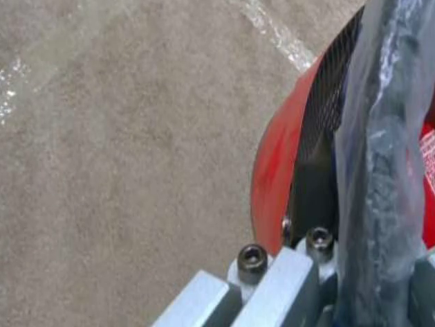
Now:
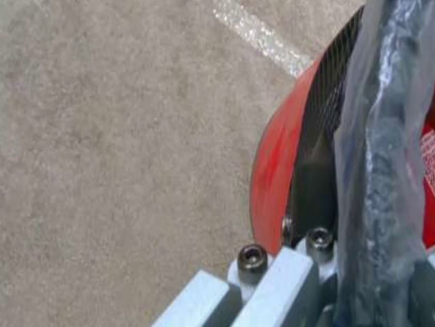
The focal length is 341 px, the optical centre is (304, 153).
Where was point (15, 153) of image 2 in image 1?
[100, 141]
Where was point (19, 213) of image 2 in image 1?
[99, 194]
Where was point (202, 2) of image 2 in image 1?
[265, 32]
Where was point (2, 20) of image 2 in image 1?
[99, 24]
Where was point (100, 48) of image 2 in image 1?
[176, 60]
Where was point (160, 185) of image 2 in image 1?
[219, 190]
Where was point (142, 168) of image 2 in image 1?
[204, 173]
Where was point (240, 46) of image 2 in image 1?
[295, 76]
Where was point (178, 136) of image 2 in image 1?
[237, 149]
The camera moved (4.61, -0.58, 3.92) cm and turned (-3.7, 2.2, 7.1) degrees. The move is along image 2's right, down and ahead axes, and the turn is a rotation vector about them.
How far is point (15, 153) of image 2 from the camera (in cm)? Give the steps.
Match in image 1: (100, 141)
Lens distortion: small
Corrected for the turn = (100, 141) rotated by (3.7, -2.2, -7.1) degrees = (80, 145)
Shift in x = 80 - 15 = 65 px
Pixels from centre = 80 - 304 = -224 px
Depth = (focal length * move right - pixels from centre * move ahead) / shift = (341 * 4.61 - (-224) * 3.92) / 65 = (1572.01 - (-878.08)) / 65 = 2450.09 / 65 = 37.7 cm
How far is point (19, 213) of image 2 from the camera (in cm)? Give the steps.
Match in image 1: (99, 194)
Lens distortion: small, but non-square pixels can throw off triangulation
Depth by eye: about 35.3 cm
